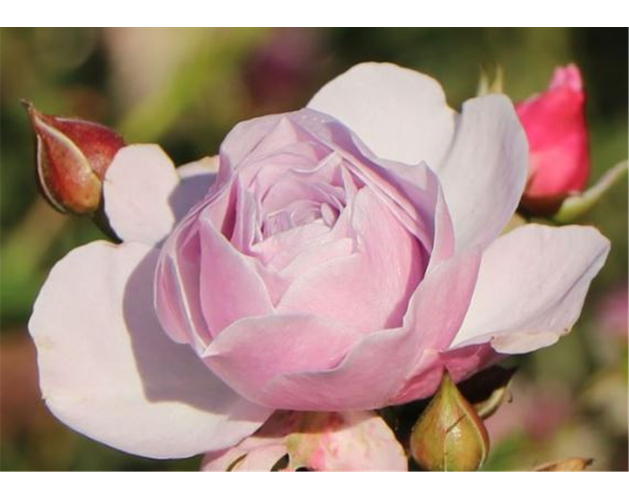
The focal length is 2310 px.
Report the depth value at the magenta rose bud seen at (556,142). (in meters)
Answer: Approx. 0.388 meters
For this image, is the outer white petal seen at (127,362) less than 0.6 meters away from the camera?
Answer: Yes
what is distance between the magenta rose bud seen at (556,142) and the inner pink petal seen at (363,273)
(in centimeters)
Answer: Approx. 8.8 centimeters
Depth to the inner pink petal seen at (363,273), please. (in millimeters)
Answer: Approx. 310 millimeters
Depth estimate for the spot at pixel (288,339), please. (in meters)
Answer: Approx. 0.305 meters
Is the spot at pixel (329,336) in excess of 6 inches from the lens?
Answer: Yes
